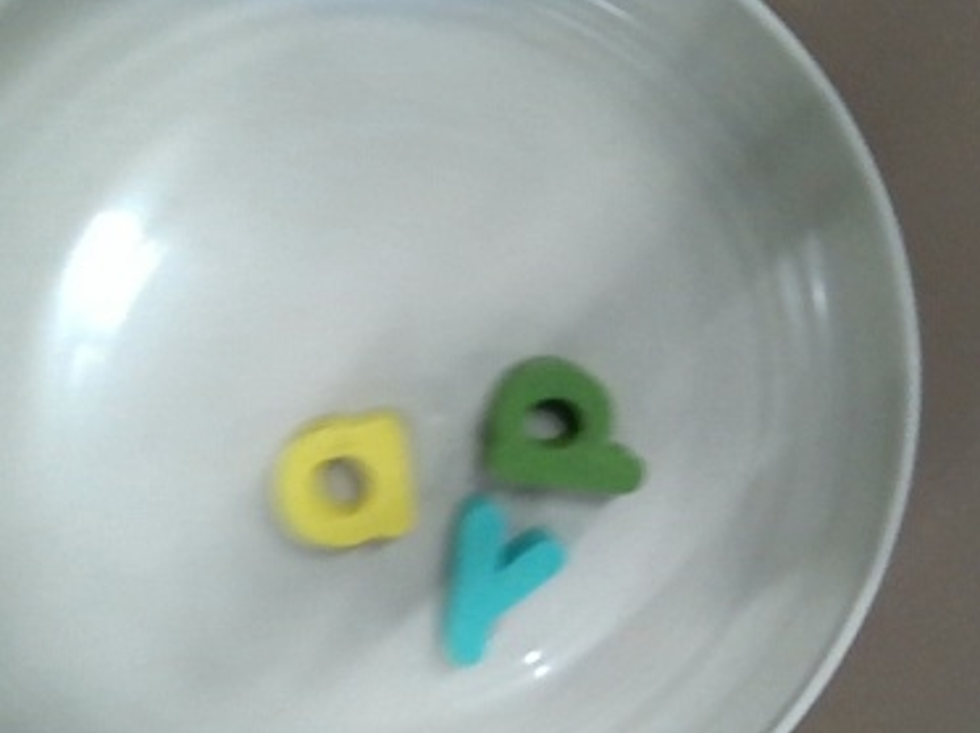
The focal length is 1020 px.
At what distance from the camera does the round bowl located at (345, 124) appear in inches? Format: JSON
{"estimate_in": 7.1}
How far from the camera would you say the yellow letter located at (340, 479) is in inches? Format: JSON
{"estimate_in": 7.8}
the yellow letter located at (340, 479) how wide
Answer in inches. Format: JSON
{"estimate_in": 1.0}
